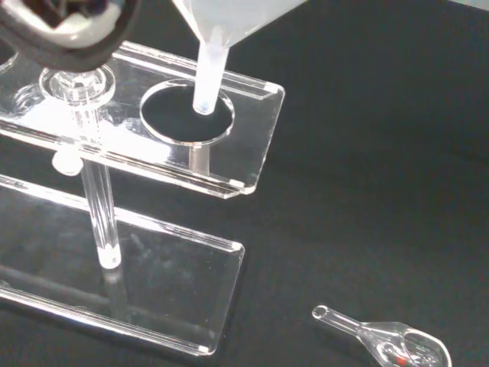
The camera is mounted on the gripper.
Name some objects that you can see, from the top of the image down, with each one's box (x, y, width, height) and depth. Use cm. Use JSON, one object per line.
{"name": "clear acrylic rack", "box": [0, 42, 284, 314], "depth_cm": 37.6}
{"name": "clear glass funnel", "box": [313, 305, 139, 62], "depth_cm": 35.7}

